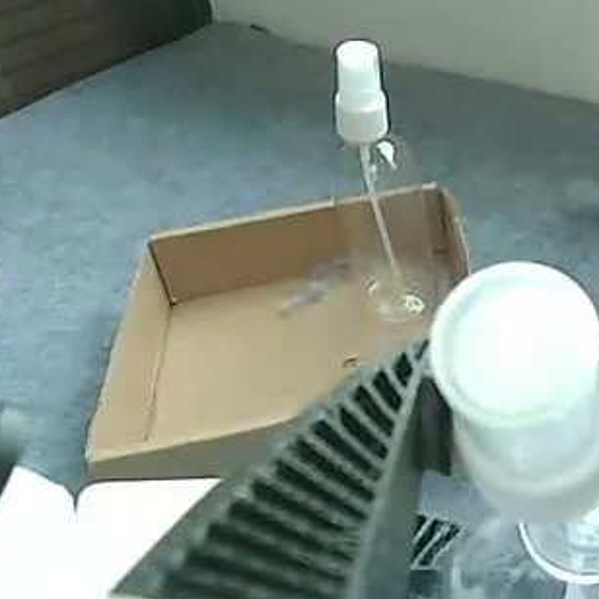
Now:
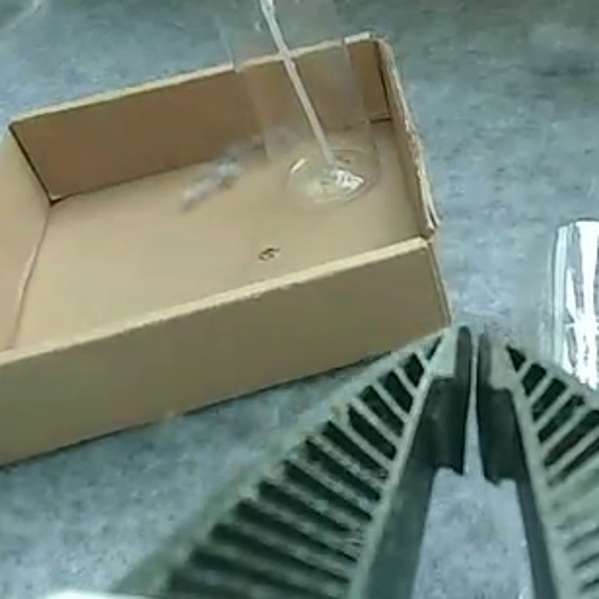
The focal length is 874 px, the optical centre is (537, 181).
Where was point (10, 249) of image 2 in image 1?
[148, 346]
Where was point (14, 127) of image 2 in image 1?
[152, 244]
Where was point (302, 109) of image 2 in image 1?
[381, 242]
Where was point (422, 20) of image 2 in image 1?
[472, 158]
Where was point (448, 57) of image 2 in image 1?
[493, 195]
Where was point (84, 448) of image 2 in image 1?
hidden
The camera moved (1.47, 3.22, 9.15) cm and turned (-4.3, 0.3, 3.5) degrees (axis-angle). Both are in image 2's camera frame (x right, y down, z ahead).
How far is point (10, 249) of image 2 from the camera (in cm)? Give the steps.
Match in image 1: (148, 346)
Lens distortion: small
Corrected for the turn = (148, 346) rotated by (4.3, -0.3, -3.5) degrees = (156, 302)
Parallax in x = 156 - 10 = 146 px
Pixels from centre = 156 - 537 = -381 px
Depth = (focal length * move right - pixels from centre * move ahead) / parallax = (874 * 1.47 - (-381) * 9.15) / 146 = (1284.78 - (-3486.15)) / 146 = 4770.93 / 146 = 32.7 cm
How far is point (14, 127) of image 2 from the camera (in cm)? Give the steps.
Match in image 1: (152, 244)
Lens distortion: small
Corrected for the turn = (152, 244) rotated by (4.3, -0.3, -3.5) degrees = (150, 202)
Parallax in x = 150 - 14 = 136 px
Pixels from centre = 150 - 537 = -387 px
Depth = (focal length * move right - pixels from centre * move ahead) / parallax = (874 * 1.47 - (-387) * 9.15) / 136 = (1284.78 - (-3541.05)) / 136 = 4825.83 / 136 = 35.5 cm
